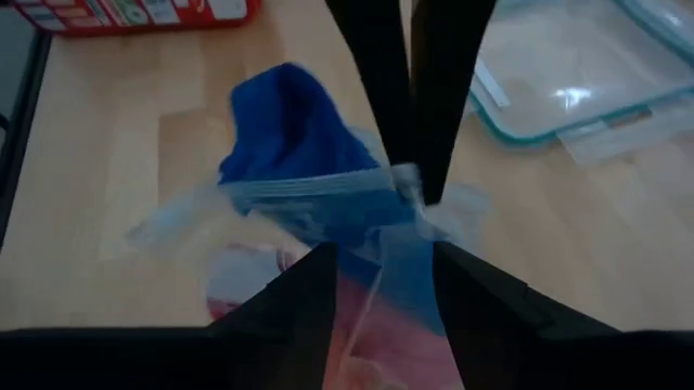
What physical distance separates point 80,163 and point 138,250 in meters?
0.111

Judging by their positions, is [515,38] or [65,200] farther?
[515,38]

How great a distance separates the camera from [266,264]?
25.4 centimetres

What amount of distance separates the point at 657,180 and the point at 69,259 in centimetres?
46.0

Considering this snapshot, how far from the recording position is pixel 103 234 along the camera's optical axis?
0.882ft

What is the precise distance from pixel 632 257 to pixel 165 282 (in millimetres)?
335

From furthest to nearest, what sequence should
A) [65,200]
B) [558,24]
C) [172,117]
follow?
[558,24] > [172,117] > [65,200]

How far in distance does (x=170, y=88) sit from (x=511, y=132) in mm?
319

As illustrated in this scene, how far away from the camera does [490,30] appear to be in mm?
366

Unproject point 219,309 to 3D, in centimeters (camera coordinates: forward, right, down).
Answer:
(23.9, -8.9, 7.7)

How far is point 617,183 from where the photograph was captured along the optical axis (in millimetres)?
280

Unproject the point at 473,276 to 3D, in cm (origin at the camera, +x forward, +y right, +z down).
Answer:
(8.0, 2.8, 1.8)

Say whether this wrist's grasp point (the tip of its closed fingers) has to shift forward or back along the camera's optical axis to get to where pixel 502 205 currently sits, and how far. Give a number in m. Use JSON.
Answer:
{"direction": "forward", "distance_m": 0.165}

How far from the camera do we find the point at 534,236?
0.261 m

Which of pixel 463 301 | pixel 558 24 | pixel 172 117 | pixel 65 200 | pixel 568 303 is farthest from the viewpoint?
pixel 558 24

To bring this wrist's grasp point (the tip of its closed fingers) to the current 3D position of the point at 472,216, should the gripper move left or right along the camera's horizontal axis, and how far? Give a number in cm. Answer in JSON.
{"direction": "right", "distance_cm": 8.2}

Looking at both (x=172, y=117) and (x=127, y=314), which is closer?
(x=127, y=314)

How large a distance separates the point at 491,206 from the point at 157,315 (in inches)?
9.99

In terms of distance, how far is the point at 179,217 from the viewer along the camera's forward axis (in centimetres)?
27.5

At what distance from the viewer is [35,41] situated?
380 millimetres

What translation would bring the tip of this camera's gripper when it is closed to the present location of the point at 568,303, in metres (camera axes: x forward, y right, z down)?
(0.128, 0.137, 0.054)

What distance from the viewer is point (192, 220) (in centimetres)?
27.3

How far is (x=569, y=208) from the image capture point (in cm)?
27.1

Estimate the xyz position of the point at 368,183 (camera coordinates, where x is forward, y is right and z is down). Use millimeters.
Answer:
(98, 5, -4)

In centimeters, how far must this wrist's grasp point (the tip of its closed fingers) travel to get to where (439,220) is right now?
16.9

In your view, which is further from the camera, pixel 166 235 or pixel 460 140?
pixel 460 140

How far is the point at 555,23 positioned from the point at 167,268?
1.435ft
